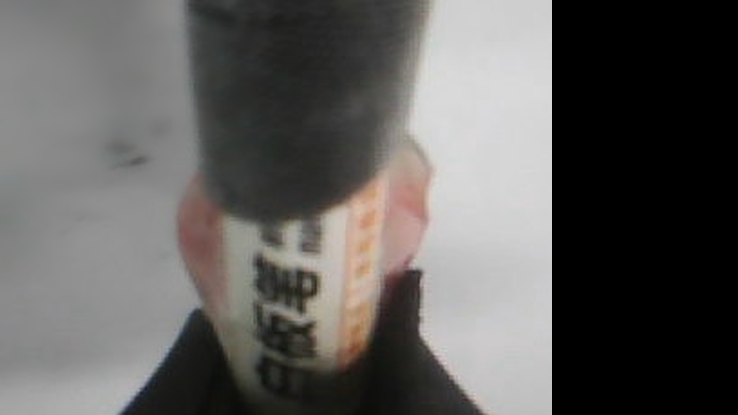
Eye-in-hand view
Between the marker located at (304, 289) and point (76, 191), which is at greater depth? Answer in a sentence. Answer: Depth comparison of the marker located at (304, 289) and point (76, 191): the farther is point (76, 191).
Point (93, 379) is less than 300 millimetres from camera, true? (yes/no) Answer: Yes.
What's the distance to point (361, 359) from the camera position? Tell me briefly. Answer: The picture puts point (361, 359) at a depth of 98 millimetres.
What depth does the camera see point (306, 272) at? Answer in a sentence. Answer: From where the picture was taken, point (306, 272) is about 85 millimetres away.
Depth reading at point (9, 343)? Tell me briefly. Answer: The picture puts point (9, 343) at a depth of 221 millimetres.
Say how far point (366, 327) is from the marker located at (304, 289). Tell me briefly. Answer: Point (366, 327) and the marker located at (304, 289) are 12 millimetres apart.
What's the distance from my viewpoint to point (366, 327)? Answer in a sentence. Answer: The distance between the camera and point (366, 327) comes out to 95 millimetres.
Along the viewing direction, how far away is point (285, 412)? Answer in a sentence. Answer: In this image, the depth of point (285, 412) is roughly 99 millimetres.
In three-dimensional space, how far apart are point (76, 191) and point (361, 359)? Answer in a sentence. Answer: Taking depth into account, point (76, 191) and point (361, 359) are 110 millimetres apart.
